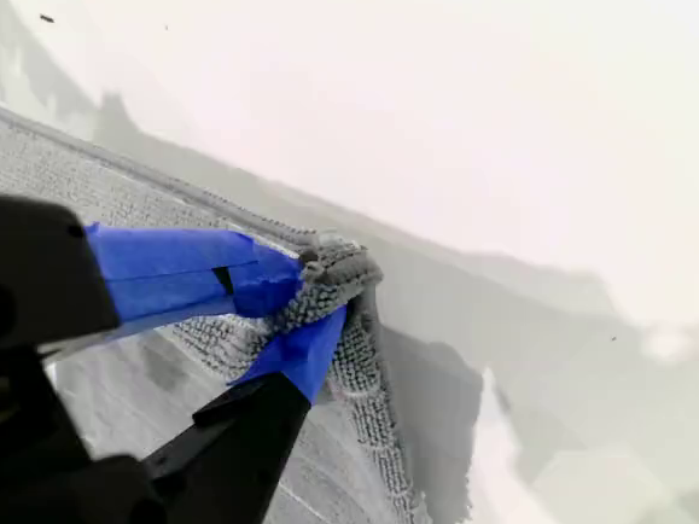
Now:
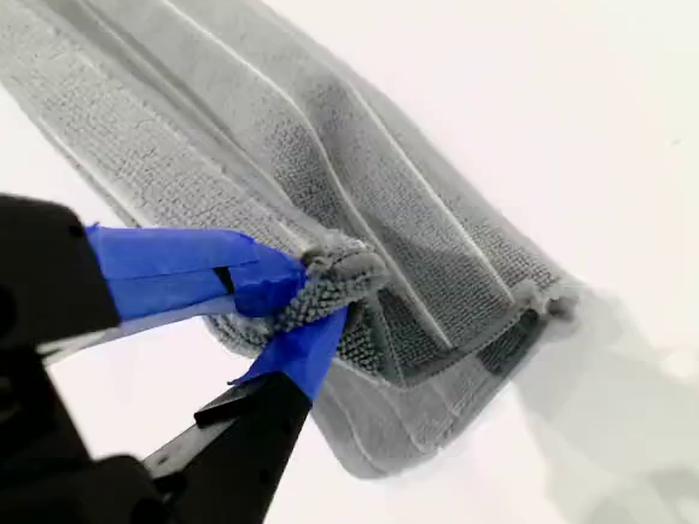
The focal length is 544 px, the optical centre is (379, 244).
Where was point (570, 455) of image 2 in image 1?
out of view
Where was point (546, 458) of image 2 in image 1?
out of view
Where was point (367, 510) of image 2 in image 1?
out of view
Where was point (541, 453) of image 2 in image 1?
out of view
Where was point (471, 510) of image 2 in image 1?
out of view
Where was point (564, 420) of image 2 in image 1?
out of view
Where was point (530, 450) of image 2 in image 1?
out of view
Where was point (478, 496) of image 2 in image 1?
out of view
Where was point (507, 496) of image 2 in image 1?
out of view
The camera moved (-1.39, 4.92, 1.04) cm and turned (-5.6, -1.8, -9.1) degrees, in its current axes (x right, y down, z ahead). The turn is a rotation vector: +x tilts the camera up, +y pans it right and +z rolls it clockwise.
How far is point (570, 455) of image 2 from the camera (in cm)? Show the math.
In image 1: out of view, so can't triangulate
Depth by eye: about 20.3 cm
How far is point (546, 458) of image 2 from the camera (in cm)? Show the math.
In image 1: out of view, so can't triangulate
Depth by eye: about 20.9 cm
